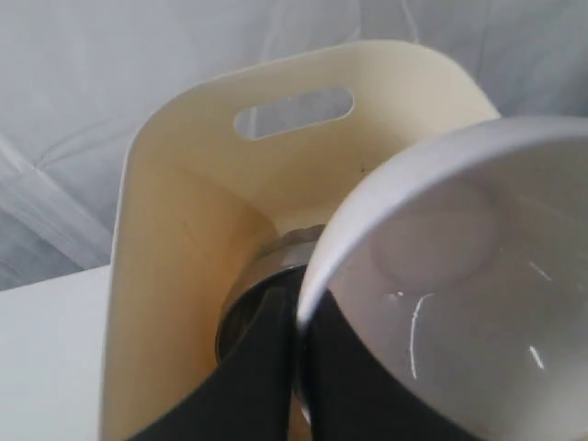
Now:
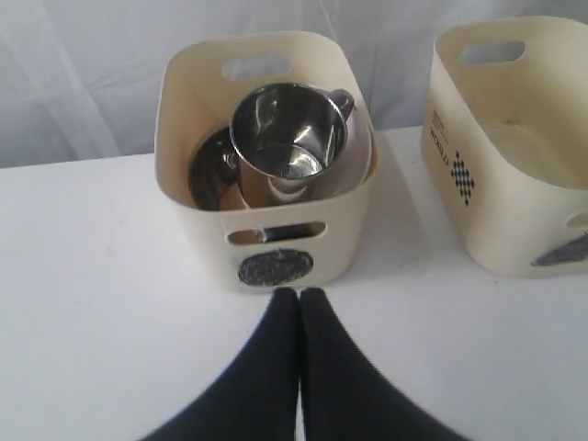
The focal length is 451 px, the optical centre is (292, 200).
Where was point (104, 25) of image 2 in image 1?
[30, 71]
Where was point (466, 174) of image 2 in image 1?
out of view
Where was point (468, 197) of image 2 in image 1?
out of view
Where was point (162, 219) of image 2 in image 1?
hidden
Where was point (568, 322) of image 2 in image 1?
out of view
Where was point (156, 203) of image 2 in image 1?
hidden
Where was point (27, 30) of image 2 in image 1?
out of view
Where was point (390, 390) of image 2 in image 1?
on the gripper
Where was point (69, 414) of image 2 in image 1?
out of view
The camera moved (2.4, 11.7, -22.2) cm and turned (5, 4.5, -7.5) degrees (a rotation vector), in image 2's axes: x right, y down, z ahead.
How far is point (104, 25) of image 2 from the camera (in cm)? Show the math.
Same point in image 1: (30, 71)
Lens distortion: small
Without the rotation = (30, 71) rotated by (-5, -4.5, 7.5) degrees = (5, 72)
Parallax in x = 5 - 104 = -99 px
Pixels from centre = 5 - 292 = -287 px
Depth = (focal length * move right - pixels from centre * move ahead) / parallax = (451 * 2.4 - (-287) * (-22.2)) / (-99) = (1082.4 - 6371.4) / (-99) = -5289 / (-99) = 53.4 cm
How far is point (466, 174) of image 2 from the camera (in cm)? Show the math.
Same point in image 1: out of view, so can't triangulate
Depth ~ 41.8 cm
